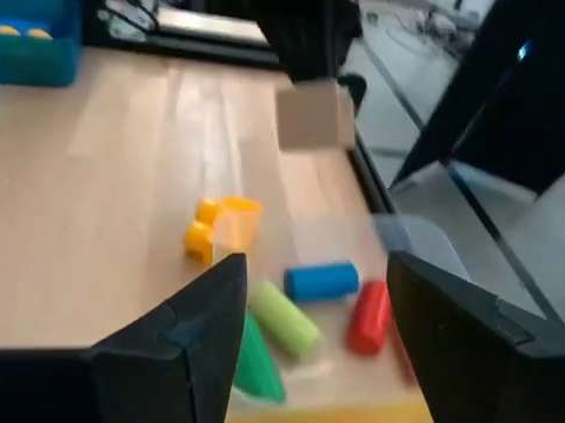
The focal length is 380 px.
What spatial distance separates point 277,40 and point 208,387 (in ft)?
0.640

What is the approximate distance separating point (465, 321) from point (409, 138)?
229.1 centimetres

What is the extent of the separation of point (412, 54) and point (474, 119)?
63.48 inches

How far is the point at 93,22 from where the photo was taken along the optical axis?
1.791ft

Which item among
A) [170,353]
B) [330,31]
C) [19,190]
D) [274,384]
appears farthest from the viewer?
[19,190]

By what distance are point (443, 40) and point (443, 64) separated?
42.1 centimetres

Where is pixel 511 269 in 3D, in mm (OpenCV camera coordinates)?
(1007, 257, 1685)

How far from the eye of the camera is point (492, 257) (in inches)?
67.43

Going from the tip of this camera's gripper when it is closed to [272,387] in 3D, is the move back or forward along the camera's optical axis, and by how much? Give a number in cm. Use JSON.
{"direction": "forward", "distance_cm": 14.4}

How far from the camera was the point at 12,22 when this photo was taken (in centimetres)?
51.7

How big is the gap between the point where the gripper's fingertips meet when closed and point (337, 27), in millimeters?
177

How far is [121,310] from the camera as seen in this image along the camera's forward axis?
302mm

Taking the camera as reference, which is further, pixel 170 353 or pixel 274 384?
pixel 274 384

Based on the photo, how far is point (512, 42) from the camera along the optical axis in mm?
1535

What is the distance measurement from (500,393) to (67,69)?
0.538m

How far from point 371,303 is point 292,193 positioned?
16.7cm

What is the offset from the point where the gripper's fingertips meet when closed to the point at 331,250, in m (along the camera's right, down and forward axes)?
(0.040, 0.022, 0.284)

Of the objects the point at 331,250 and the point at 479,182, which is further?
the point at 479,182

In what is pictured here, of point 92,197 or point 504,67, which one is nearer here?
point 92,197

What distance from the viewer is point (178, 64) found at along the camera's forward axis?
0.599 meters

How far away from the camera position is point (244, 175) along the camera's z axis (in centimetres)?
44.6

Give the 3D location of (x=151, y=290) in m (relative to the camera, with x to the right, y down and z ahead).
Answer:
(-0.110, 0.067, 0.320)

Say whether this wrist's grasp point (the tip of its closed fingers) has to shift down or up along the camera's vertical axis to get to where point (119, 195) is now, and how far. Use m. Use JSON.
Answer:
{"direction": "up", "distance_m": 0.034}

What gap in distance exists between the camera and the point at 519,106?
1746 millimetres

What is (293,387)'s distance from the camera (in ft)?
0.945

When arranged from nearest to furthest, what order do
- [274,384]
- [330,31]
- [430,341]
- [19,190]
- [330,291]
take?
1. [430,341]
2. [330,31]
3. [274,384]
4. [330,291]
5. [19,190]

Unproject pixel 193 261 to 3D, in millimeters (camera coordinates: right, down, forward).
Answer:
(-81, 46, 348)
